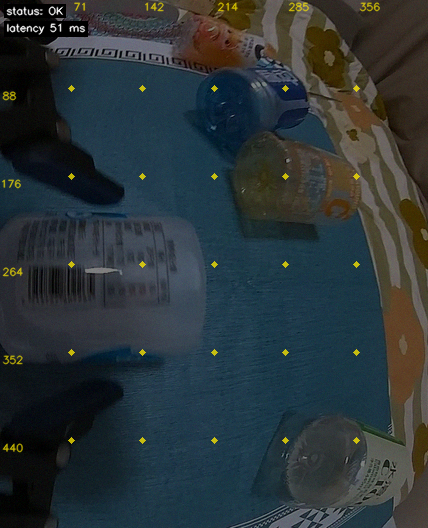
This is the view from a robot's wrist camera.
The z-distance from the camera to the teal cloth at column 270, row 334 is 17.0 cm.
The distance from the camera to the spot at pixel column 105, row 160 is 16.0 cm.
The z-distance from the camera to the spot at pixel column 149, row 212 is 16.1 cm.
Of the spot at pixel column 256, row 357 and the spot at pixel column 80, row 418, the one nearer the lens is the spot at pixel column 80, row 418.
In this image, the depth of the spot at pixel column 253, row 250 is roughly 18.5 cm.
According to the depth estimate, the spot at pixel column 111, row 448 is 10.9 cm from the camera.
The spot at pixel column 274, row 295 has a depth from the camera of 18.1 cm.
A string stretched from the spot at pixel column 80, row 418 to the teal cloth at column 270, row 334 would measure 12.8 cm.
